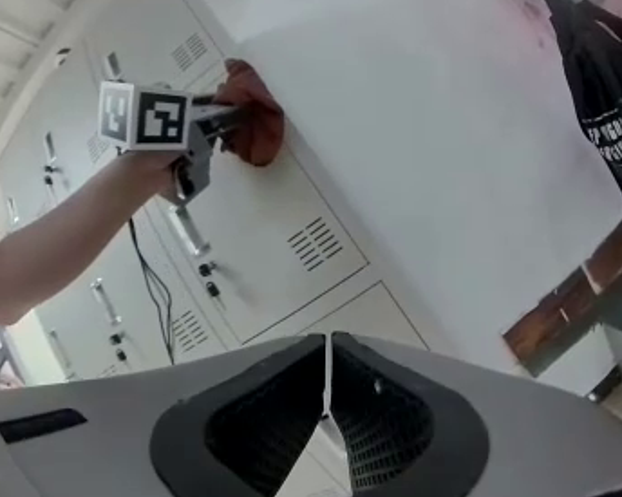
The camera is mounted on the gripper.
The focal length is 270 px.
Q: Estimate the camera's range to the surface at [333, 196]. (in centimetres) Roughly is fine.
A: About 40 cm from the camera.
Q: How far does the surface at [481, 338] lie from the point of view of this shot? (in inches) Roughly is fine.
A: Approximately 32 in.
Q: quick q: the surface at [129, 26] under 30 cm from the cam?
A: Nope.
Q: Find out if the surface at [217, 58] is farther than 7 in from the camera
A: Yep.
